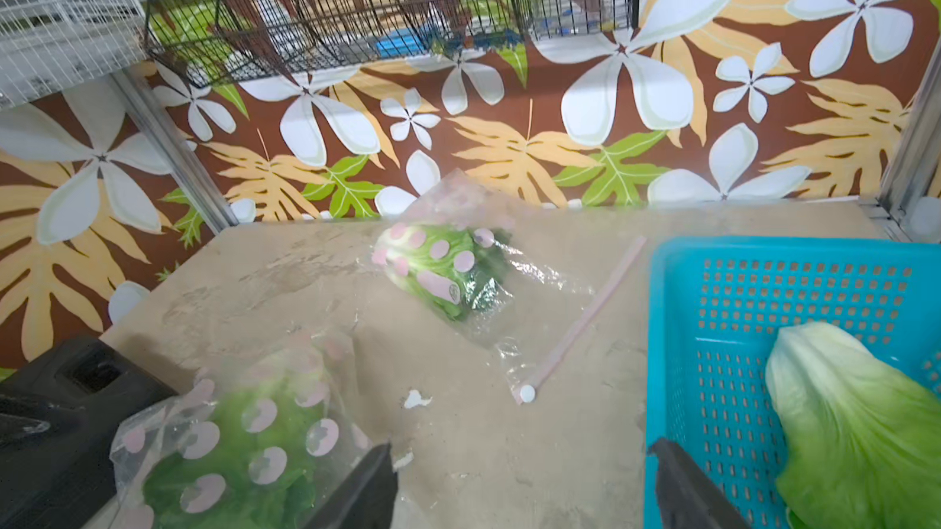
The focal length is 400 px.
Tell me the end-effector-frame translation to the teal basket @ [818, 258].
right: 0.266 metres, down: 0.088 metres, forward: 0.254 metres
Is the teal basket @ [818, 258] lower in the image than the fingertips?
no
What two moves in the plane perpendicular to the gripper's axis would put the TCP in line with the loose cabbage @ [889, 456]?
right: 0.221 metres, down: 0.130 metres
